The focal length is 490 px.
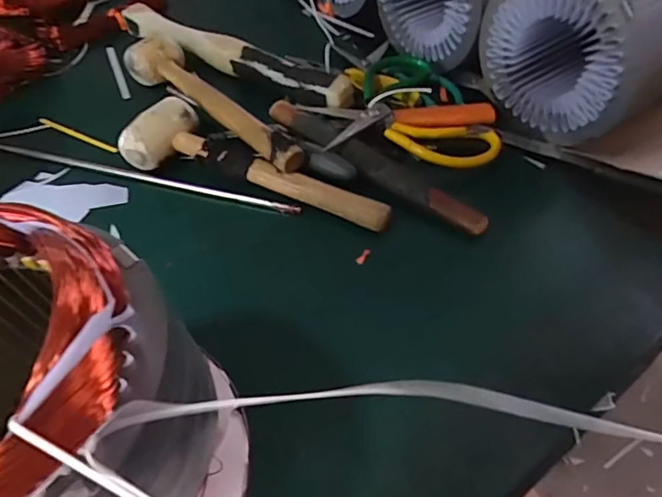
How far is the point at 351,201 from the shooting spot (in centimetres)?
41.0

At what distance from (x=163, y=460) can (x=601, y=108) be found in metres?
0.41

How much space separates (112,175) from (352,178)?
23.7 centimetres

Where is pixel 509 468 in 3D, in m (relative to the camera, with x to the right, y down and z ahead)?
(0.108, 0.134, 0.298)

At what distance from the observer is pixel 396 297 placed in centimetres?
42.5

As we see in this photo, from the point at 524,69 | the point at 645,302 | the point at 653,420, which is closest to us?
the point at 645,302

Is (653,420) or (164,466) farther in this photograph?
(653,420)

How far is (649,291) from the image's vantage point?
0.38 meters

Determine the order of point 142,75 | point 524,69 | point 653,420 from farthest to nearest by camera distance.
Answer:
point 653,420, point 142,75, point 524,69

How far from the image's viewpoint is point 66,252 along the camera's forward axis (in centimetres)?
19.5

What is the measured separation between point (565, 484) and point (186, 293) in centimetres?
94.6

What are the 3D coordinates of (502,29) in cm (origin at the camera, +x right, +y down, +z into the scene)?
(15.8, -20.2, 45.4)

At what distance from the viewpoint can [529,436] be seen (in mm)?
301

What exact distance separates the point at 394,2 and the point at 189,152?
29.3cm

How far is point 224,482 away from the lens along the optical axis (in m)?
0.29

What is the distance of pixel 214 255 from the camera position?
42.2 cm

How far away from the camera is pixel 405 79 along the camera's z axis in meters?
0.54

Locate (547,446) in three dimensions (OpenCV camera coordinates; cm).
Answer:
(13.3, 12.2, 30.1)

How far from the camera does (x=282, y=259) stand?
417 mm

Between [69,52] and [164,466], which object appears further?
[69,52]

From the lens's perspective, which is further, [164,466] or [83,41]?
[83,41]

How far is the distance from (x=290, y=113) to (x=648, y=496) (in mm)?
1074

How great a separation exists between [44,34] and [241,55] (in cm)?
28.4
